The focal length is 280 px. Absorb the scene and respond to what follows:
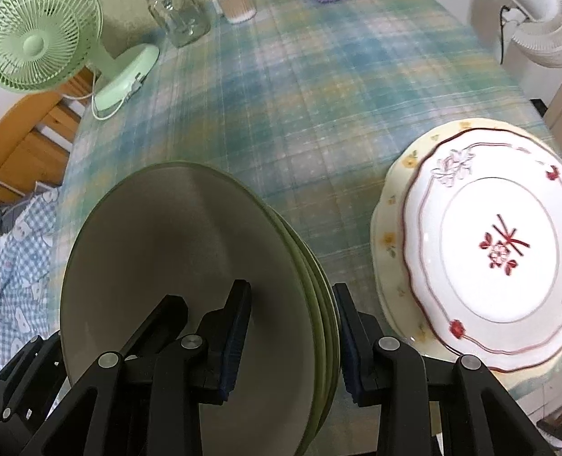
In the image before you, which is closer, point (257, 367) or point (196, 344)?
point (196, 344)

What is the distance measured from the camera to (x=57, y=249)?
1.095 ft

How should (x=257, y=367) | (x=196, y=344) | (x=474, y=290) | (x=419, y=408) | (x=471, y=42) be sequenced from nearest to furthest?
1. (x=419, y=408)
2. (x=196, y=344)
3. (x=257, y=367)
4. (x=474, y=290)
5. (x=471, y=42)

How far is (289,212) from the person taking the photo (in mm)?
245

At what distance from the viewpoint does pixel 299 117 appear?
27.4cm

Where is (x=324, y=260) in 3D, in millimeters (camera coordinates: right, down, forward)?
(35, 26, 223)

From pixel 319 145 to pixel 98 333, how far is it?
0.235 m

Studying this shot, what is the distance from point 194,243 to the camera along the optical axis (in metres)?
0.124

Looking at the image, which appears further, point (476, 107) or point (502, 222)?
point (476, 107)

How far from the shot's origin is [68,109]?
1.814 feet

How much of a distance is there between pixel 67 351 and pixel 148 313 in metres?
0.051

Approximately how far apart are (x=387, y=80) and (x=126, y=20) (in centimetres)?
55.3

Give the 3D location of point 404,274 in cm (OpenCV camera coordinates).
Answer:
(7.7, 2.9, 16.0)

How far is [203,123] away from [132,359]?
29.4cm

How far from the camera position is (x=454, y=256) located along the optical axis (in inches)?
6.64

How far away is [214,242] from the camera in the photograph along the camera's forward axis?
0.120m

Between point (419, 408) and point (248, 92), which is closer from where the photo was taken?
point (419, 408)

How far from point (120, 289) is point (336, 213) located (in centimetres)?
17.4

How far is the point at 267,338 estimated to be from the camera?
11.5cm

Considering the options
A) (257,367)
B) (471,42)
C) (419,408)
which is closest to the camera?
(419,408)

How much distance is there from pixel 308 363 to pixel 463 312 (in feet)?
0.441

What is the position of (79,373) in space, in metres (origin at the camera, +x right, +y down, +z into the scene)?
(-0.096, 0.070, 0.093)

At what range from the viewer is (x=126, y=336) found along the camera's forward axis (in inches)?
4.78
